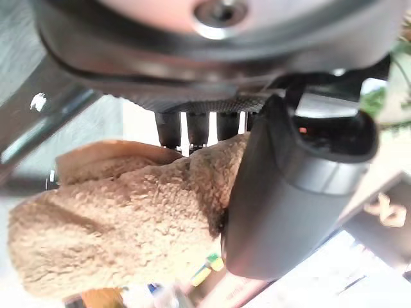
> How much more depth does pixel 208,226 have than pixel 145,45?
by 0.034 m
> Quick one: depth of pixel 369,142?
Close to 0.052 m.
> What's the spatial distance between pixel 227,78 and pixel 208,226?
Estimated: 0.057 m.
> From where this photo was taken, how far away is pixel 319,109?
0.053 m or so.
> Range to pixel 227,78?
That's 0.053 m.
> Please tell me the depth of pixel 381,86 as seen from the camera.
Pixel 381,86 sits about 0.051 m away.
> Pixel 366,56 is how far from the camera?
It's roughly 0.047 m from the lens.
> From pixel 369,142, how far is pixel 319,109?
Roughly 0.016 m in a straight line.
